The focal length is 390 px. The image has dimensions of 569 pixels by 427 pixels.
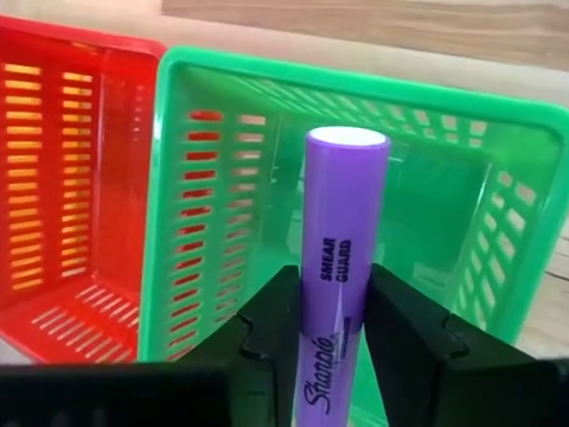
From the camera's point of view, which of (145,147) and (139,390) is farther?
(145,147)

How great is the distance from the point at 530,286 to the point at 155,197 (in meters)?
0.109

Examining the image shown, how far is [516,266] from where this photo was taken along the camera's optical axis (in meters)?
0.085

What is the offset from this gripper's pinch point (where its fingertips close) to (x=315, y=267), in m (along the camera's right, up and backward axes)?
(-0.007, 0.006, 0.020)

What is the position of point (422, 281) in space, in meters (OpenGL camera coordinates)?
(0.053, -0.026, -0.145)

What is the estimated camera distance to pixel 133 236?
0.221 meters

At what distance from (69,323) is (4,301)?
35 mm

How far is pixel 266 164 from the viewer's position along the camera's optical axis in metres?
0.165

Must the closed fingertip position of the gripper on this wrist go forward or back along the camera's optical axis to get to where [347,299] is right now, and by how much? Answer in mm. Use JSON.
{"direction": "back", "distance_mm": 18}

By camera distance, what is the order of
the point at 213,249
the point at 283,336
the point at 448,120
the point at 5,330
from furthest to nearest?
the point at 5,330
the point at 213,249
the point at 448,120
the point at 283,336

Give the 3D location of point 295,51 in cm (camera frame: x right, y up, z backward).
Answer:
(0.5, 6.6, -15.7)

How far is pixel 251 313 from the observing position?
7.5 centimetres

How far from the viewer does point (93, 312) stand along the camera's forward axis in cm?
21.7

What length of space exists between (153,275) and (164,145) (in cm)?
4.6

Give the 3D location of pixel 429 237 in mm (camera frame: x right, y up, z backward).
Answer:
(54, -9, -141)

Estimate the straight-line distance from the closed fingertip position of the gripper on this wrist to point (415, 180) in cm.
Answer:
5.5

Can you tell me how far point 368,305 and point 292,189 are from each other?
0.262ft

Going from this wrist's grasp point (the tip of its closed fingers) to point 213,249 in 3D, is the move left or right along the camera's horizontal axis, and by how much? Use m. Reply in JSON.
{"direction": "left", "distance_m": 0.043}

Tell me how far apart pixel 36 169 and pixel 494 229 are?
8.23 inches

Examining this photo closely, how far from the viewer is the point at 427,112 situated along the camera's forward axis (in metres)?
0.088

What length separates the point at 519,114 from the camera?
7.6cm

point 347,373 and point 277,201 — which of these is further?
point 277,201

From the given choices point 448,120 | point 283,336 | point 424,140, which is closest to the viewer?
point 283,336

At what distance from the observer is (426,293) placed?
0.145 m

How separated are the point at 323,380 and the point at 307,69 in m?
0.081

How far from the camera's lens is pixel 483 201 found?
128mm
